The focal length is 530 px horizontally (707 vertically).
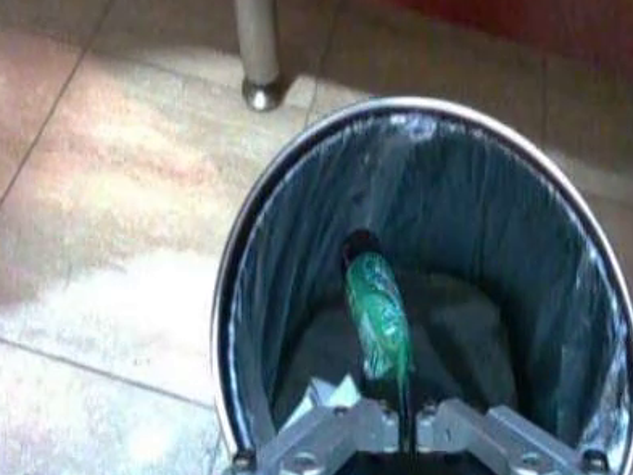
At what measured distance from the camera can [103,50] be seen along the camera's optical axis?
75.8 cm

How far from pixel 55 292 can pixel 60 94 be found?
0.22 meters

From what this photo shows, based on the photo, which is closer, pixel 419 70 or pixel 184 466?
pixel 184 466

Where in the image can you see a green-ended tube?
(377, 321)

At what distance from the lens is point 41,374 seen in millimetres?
581

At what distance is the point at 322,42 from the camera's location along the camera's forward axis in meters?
0.76

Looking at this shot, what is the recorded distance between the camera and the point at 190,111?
2.352 ft

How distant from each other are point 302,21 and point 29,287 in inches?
17.17

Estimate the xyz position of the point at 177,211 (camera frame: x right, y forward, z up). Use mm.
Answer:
(-166, 658, 24)

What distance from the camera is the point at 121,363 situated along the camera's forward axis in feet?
1.92

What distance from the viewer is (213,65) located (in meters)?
0.75

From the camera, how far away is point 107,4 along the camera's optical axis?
791 millimetres

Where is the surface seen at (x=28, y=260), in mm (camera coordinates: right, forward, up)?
(-325, 634, -19)

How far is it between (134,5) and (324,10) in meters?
0.28

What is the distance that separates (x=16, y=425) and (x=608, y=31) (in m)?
0.64

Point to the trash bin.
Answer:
(240,263)

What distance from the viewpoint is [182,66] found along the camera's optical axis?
74.6 cm

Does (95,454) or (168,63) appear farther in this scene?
(168,63)
